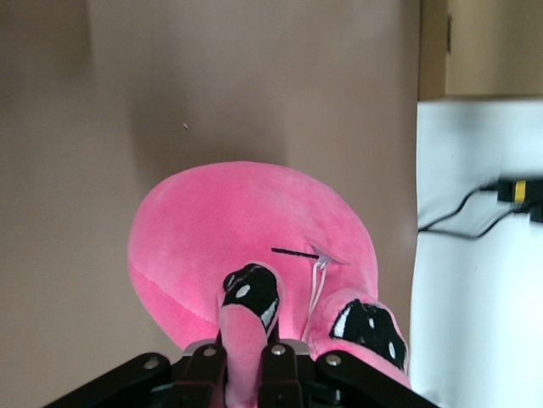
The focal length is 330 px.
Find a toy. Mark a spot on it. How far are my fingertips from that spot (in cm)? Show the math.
Where the fingertips would meet: pixel (251, 325), depth ~ 16.4 cm
Toy: pixel (242, 246), depth ~ 19.6 cm
Forward = object depth - fingertip depth = 19.6 - 16.4 = 3.2 cm
Right of the fingertips ~ -0.8 cm
Down from the fingertips ~ -3.6 cm
Straight-line distance = sqrt(forward**2 + right**2 + down**2) = sqrt(3.2**2 + (-0.8)**2 + (-3.6)**2) = 4.9 cm
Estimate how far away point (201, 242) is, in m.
0.199
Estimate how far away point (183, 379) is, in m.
0.097
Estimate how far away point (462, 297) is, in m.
0.578
